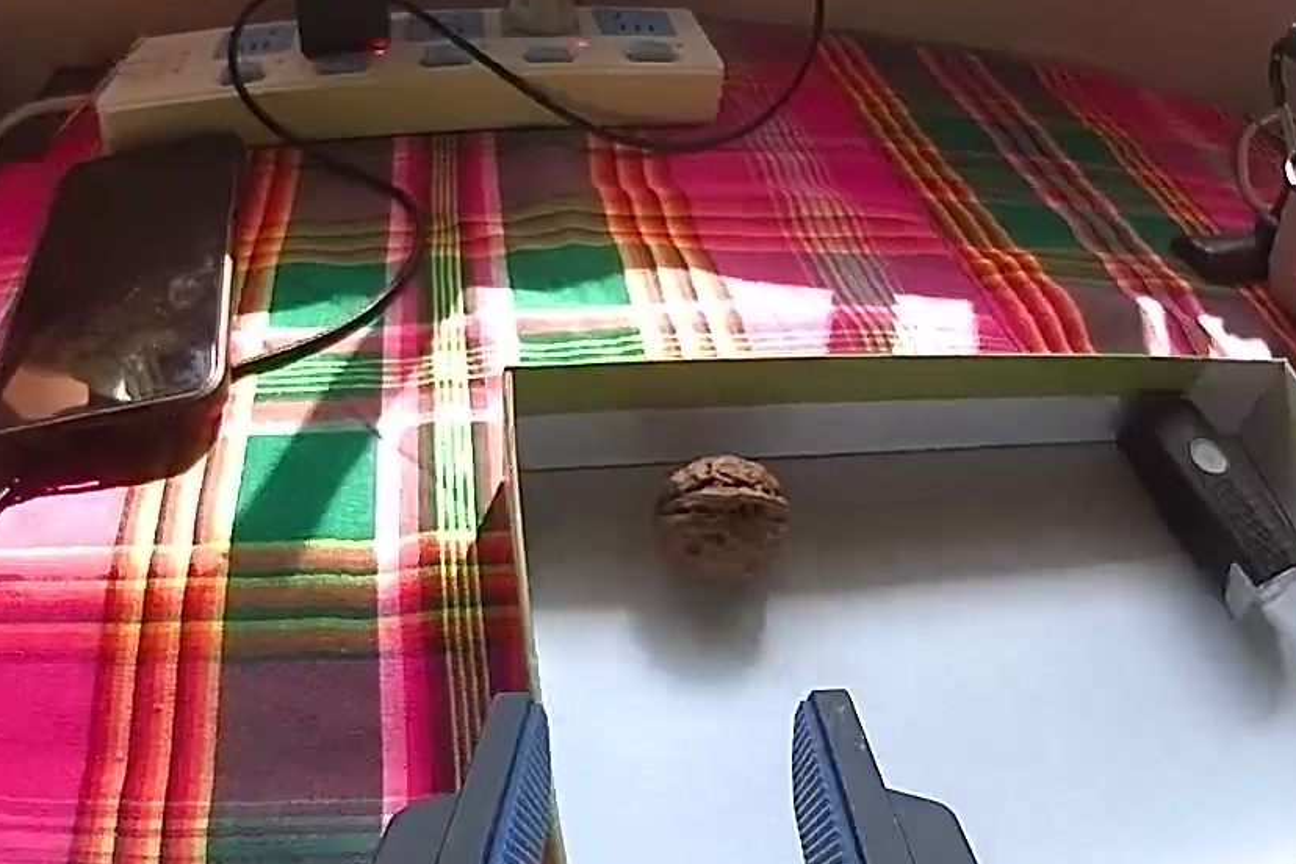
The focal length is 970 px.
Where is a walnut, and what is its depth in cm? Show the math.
Location: (723, 517)
Edge pixels: (656, 520), (788, 520)
Apparent size = 788 - 656 = 132 px
Physical size ≈ 2.9 cm
Depth = focal length * physical size / apparent size = 970 * 2.9 / 132 = 21.3 cm
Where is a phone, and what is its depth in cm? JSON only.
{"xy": [121, 306], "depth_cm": 25.2}
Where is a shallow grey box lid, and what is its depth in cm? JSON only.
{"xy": [982, 744], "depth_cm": 20.2}
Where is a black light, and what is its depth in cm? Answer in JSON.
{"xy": [1216, 493], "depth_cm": 23.5}
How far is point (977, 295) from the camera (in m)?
0.325
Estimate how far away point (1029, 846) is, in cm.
18.6
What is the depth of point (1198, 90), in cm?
53.4
